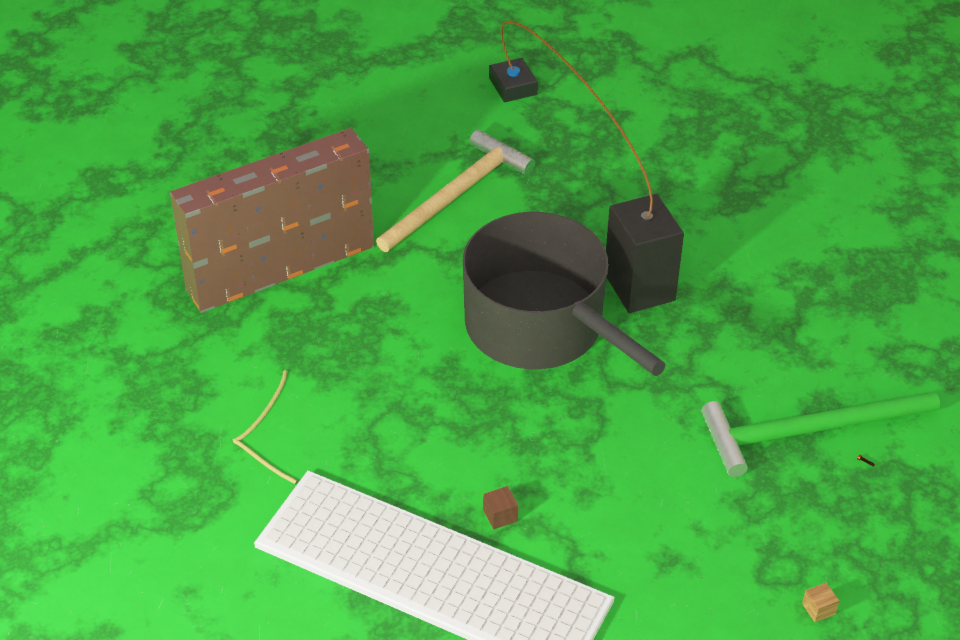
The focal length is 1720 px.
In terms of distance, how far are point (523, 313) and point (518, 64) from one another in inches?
25.61

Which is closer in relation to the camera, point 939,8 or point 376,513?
point 376,513

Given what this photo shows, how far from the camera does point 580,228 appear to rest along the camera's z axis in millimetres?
2409

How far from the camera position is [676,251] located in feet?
7.84

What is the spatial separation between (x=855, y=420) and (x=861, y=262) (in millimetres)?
327

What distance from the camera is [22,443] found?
2272 millimetres

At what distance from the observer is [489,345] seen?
236.8 cm

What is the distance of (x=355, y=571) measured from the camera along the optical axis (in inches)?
83.16

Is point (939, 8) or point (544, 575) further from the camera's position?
point (939, 8)

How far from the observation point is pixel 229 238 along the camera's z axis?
2.38 m

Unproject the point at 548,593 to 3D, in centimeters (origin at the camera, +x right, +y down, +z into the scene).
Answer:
(8.3, 33.3, 209.2)

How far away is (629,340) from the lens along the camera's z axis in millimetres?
2225

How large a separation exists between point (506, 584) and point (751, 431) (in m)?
0.40

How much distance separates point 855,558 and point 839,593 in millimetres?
60

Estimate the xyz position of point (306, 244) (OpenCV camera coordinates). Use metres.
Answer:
(-0.248, -0.108, 2.460)

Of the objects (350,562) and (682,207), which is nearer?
(350,562)

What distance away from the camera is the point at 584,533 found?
2176 millimetres

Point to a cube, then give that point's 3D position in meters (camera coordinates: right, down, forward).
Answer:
(500, 507), at (0.026, 0.236, 2.161)
